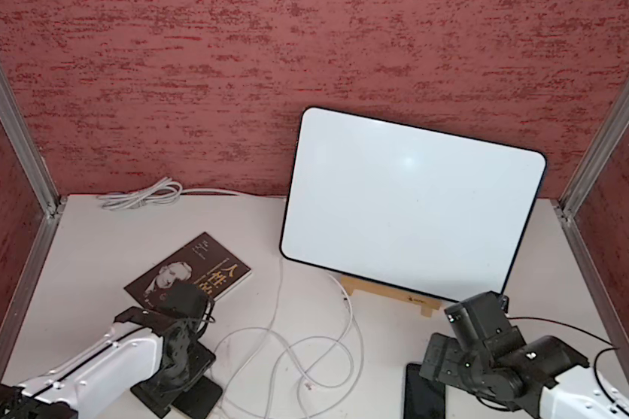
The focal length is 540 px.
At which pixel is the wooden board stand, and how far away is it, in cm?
(429, 306), 101.7 cm
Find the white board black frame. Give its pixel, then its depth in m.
(436, 212), 0.917 m
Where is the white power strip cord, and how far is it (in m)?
(165, 187), 1.211 m
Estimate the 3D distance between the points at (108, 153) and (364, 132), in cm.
57.0
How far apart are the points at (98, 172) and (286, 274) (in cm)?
48.8
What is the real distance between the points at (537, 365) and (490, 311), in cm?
9.1
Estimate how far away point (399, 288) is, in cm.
102.1
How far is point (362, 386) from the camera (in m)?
0.949
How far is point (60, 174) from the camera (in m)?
1.213
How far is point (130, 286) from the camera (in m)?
1.067
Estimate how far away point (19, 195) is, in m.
1.148
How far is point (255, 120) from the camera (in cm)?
110.9
